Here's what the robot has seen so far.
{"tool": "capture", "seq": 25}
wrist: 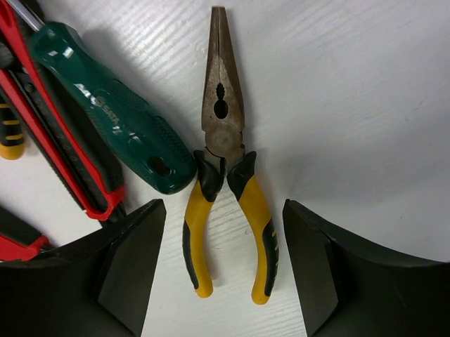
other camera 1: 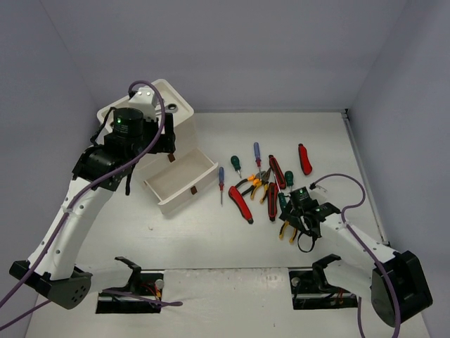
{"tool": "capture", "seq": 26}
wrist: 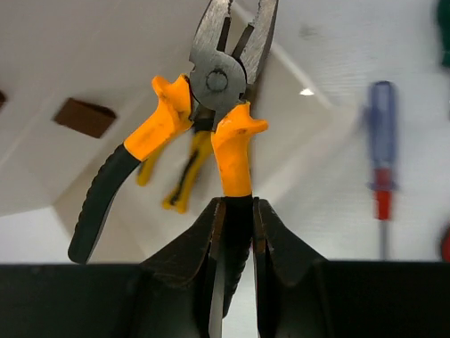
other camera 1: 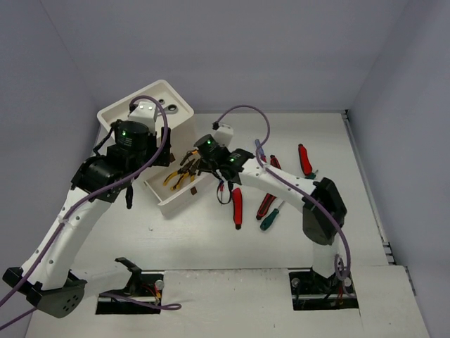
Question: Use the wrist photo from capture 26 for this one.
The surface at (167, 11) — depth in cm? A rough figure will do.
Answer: 20cm.

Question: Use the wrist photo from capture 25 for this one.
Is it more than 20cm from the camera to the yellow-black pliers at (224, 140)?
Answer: No.

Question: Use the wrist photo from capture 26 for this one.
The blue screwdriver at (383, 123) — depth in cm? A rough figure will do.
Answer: 25cm.

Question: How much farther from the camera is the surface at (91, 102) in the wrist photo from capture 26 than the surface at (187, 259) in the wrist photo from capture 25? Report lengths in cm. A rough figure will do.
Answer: 5cm.

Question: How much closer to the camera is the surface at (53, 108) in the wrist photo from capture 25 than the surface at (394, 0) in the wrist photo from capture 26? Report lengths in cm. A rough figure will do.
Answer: 11cm.

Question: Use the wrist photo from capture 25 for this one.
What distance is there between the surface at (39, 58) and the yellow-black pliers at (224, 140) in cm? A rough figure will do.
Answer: 9cm.

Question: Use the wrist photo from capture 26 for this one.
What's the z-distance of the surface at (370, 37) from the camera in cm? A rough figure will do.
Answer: 26cm.

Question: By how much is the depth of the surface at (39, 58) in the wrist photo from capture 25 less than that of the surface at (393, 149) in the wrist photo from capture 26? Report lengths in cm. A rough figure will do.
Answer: 12cm.

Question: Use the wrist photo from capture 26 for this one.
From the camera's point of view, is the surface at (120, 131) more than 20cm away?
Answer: Yes.

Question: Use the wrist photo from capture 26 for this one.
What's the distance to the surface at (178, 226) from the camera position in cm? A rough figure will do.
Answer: 35cm.

